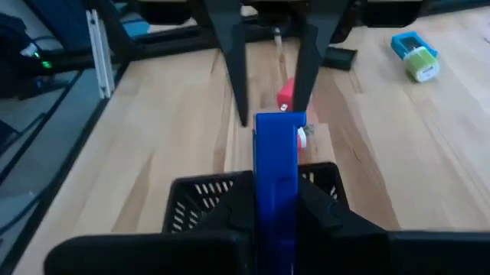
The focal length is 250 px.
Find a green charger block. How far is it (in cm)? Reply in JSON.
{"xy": [421, 61], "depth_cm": 31.5}
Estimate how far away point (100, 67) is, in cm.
44.5
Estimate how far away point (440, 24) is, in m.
0.397
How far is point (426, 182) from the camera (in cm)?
24.4
